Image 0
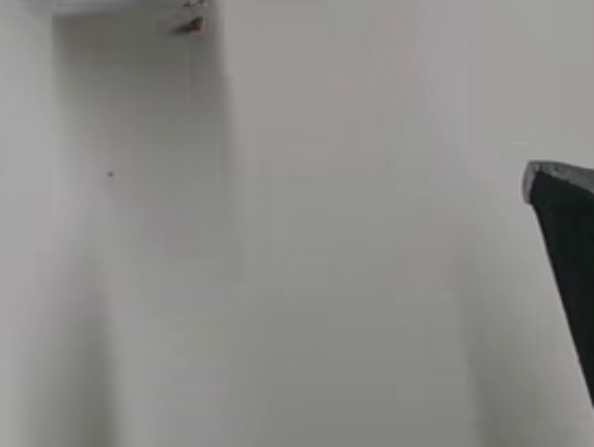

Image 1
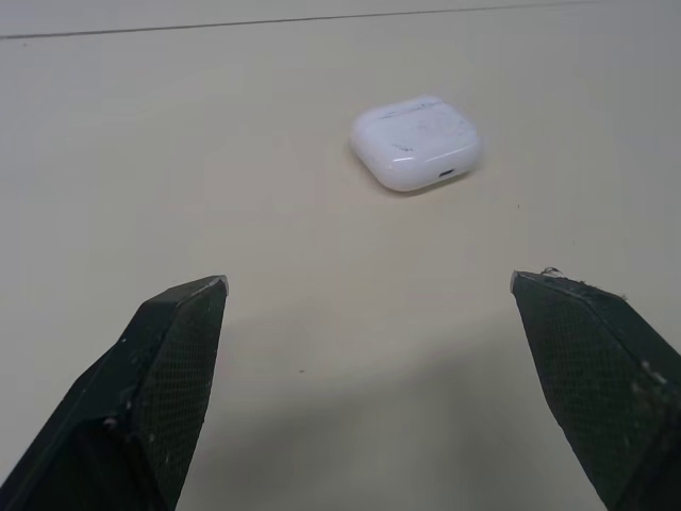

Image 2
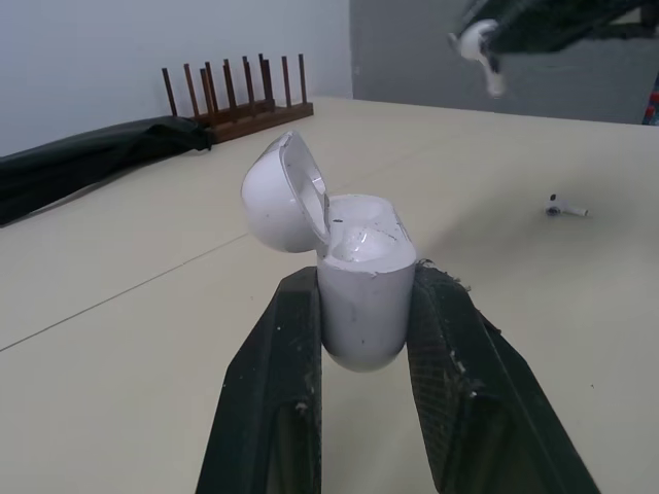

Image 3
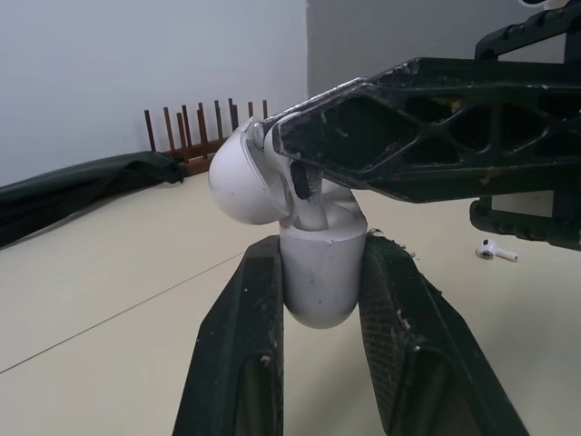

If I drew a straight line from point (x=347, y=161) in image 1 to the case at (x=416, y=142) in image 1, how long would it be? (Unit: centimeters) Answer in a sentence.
The distance of point (x=347, y=161) in image 1 from the case at (x=416, y=142) in image 1 is about 3.1 centimetres.
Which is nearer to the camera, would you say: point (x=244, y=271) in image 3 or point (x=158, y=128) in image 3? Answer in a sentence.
Between point (x=244, y=271) in image 3 and point (x=158, y=128) in image 3, the one closer to the camera is point (x=244, y=271) in image 3.
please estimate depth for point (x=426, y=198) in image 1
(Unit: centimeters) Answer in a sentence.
The camera's distance to point (x=426, y=198) in image 1 comes out to 17.4 centimetres.
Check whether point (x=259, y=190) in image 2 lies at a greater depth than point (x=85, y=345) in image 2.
Nope.
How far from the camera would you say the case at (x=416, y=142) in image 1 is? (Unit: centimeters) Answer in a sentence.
From where the picture was taken, the case at (x=416, y=142) in image 1 is about 17.3 centimetres away.
